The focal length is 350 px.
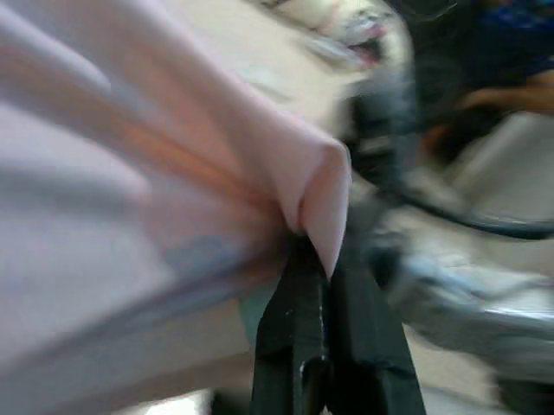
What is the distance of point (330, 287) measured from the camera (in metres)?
0.073

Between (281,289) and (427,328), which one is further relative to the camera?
(427,328)

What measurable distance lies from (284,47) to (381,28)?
0.351 metres

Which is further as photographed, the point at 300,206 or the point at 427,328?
the point at 427,328

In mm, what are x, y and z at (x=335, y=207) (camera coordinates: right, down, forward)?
(11, 0, 75)

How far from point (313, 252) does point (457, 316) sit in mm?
179

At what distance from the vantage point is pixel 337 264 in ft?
0.248

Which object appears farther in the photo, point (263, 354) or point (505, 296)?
point (505, 296)

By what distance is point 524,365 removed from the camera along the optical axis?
0.721ft

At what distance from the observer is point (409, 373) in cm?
6.1

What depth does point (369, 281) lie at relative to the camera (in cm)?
7.3

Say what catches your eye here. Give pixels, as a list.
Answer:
- pillow (312, 191)

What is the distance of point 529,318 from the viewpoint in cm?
22.9

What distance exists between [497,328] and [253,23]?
2.710 feet

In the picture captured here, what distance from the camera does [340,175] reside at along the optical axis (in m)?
0.073

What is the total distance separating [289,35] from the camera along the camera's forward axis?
2.935ft

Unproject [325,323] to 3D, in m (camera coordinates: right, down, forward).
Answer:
(0.008, 0.022, 0.066)
